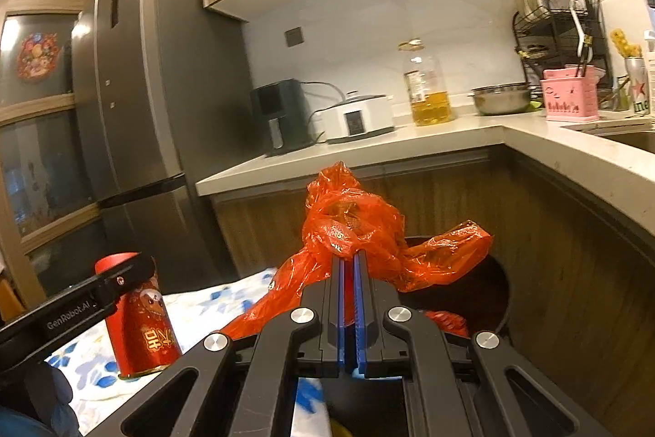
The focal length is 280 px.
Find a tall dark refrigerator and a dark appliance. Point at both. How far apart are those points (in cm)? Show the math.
Tall dark refrigerator: at (163, 85), depth: about 75.5 cm
Dark appliance: at (280, 104), depth: about 110.5 cm
Offset across the image: about 34.3 cm
Depth offset = 110.5 - 75.5 = 35.0 cm
Total distance = sqrt(offset across the image^2 + depth offset^2) = sqrt(34.3^2 + 35.0^2) = 49.0 cm
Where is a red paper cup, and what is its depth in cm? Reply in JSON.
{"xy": [140, 330], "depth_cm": 12.2}
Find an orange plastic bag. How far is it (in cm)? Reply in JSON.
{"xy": [348, 219], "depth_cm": 14.9}
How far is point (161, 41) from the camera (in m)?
0.722
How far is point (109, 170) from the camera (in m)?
0.853
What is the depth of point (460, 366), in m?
0.066
